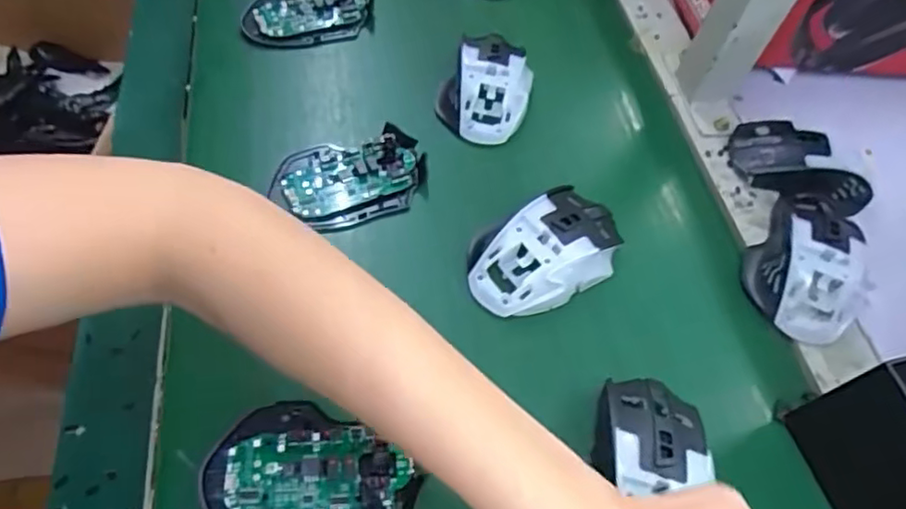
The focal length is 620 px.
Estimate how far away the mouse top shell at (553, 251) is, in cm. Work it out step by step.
Edge pixels: (473, 298), (612, 215)
True size ≈ 10.8 cm
Apparent size = √((612 - 473)² + (298 - 215)²) = 162 px
Distance = focal length · true size / apparent size = 620 · 10.8 / 162 = 41.3 cm
